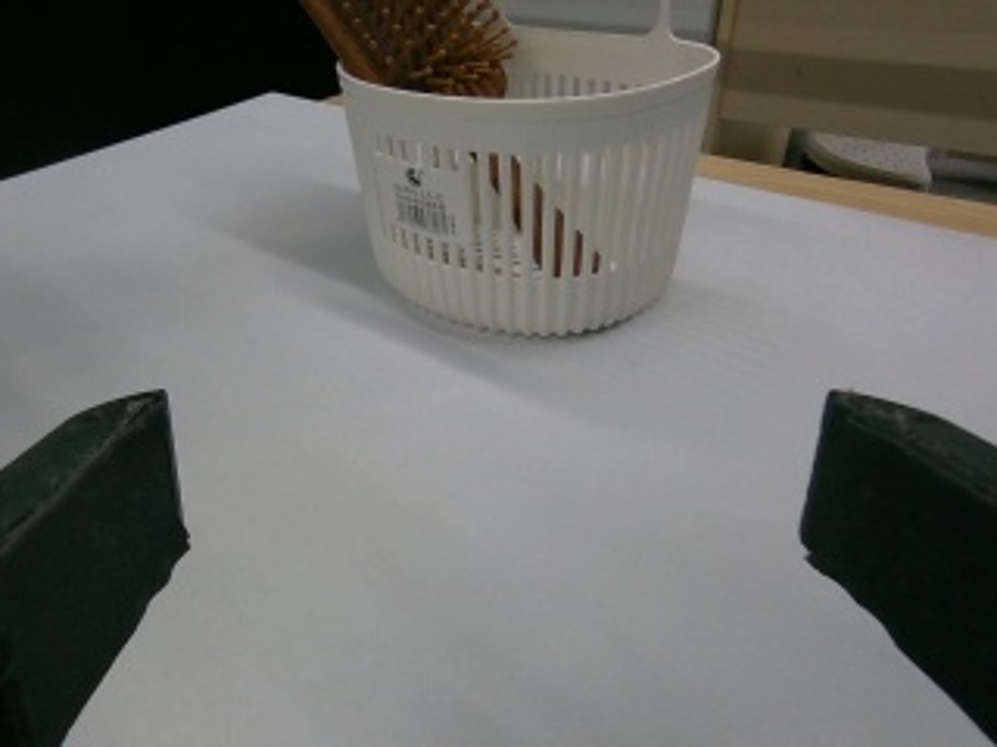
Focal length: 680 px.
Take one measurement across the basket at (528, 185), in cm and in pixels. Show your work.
Actual span ≈ 13.8 cm
Edges: (367, 213), (695, 151)
Span in pixels = sqrt((695 - 367)^2 + (213 - 151)^2) = 334 px
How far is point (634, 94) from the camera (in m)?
0.228
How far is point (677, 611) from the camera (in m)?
0.182
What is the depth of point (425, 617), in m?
0.187
